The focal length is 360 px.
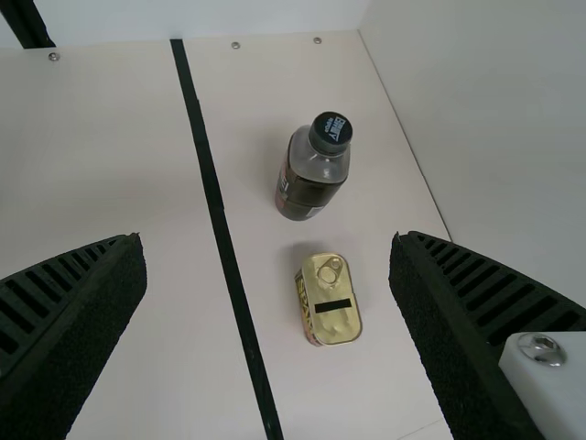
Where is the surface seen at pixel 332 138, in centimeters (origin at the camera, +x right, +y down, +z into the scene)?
(3.6, -7.5, 33.4)

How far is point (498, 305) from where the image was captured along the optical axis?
0.252 ft

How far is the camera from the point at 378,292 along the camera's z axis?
1.520 ft

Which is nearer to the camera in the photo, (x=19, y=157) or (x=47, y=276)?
(x=47, y=276)

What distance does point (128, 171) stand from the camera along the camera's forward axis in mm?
456

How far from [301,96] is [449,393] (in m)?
0.532

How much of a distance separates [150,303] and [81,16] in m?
0.394

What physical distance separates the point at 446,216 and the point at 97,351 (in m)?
0.512

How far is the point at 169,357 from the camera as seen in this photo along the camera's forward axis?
0.387 m

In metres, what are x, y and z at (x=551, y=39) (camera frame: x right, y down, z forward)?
(0.242, -0.169, 0.334)

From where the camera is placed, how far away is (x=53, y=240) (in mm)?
408

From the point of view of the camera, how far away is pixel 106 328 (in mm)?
90

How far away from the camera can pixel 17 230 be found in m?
0.404

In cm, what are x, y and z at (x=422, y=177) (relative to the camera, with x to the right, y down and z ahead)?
(19.6, -6.4, 54.6)

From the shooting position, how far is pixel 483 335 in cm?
7.1

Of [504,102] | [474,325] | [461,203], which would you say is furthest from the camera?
[461,203]

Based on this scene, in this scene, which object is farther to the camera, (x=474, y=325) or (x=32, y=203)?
(x=32, y=203)

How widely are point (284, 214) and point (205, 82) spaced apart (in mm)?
237

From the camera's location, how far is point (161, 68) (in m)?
0.524

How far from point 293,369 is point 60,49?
53.5 centimetres

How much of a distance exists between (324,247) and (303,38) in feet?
1.207

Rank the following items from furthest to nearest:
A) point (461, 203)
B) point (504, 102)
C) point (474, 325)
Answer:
point (461, 203) → point (504, 102) → point (474, 325)

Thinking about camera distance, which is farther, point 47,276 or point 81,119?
point 81,119
